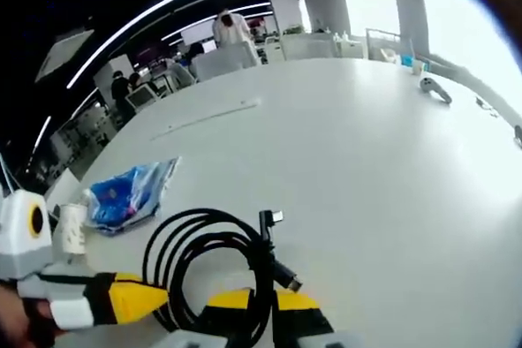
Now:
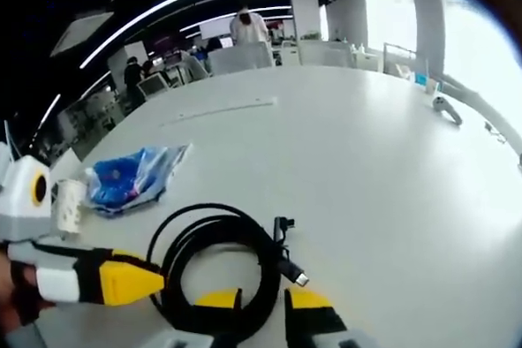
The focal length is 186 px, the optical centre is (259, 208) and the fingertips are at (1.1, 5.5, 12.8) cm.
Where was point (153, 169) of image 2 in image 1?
[146, 185]
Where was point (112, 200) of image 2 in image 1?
[112, 218]
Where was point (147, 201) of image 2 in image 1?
[144, 217]
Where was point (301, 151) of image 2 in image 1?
[288, 150]
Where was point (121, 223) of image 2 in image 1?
[123, 239]
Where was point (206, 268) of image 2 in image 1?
[204, 276]
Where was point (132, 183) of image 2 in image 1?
[128, 200]
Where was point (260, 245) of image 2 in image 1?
[250, 250]
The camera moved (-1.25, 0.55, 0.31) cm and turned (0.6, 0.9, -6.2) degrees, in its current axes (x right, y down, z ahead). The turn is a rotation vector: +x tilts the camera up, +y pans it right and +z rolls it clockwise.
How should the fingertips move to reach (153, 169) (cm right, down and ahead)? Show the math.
In image 1: (146, 185)
Lens distortion: too large to triangulate
Depth by eye: about 22.5 cm
Right of the camera: about -14.9 cm
Down from the camera: about -5.4 cm
Offset = (right, down, depth) - fingertips = (-14.9, -5.4, 22.5) - (1.1, 5.5, 12.8) = (-16.0, -10.9, 9.7) cm
Between the fingers? no
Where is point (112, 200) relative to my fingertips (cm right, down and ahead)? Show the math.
In image 1: (112, 218)
Lens distortion: too large to triangulate
Depth by eye: about 21.5 cm
Right of the camera: about -22.3 cm
Down from the camera: about -1.2 cm
Offset = (right, down, depth) - fingertips = (-22.3, -1.2, 21.5) - (1.1, 5.5, 12.8) = (-23.4, -6.7, 8.7) cm
Between the fingers? no
